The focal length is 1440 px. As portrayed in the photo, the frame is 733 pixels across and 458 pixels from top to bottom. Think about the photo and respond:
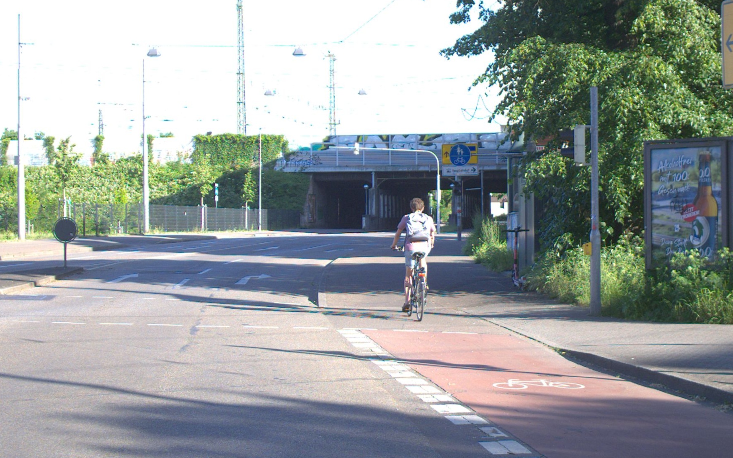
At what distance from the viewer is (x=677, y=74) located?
24707 millimetres

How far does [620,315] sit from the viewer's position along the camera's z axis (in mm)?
21932

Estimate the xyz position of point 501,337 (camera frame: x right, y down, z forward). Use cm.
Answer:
(179, 143, 1901)

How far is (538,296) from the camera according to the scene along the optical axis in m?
27.8

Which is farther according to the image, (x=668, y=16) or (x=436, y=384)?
(x=668, y=16)

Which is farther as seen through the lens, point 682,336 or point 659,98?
point 659,98

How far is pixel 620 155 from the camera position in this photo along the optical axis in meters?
25.0

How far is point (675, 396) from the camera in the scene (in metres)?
12.4

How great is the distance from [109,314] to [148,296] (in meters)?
4.94

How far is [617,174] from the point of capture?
2505 cm

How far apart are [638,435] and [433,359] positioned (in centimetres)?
604

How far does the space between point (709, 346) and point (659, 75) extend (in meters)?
10.0

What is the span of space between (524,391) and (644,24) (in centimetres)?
1612

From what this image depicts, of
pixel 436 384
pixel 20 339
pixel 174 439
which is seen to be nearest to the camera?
pixel 174 439

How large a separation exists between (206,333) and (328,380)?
236 inches

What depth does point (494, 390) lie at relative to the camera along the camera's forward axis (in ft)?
41.7

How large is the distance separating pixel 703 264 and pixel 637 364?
6.37m

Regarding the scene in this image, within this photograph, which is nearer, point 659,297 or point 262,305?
point 659,297

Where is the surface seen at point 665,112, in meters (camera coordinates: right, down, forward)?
(5.15, -2.00, 24.68)

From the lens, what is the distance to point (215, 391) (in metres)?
12.2

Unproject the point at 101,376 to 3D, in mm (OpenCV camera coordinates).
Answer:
(-2403, 1329, 12994)

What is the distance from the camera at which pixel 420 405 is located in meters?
11.7

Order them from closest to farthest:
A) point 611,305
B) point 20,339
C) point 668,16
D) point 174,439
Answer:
point 174,439
point 20,339
point 611,305
point 668,16
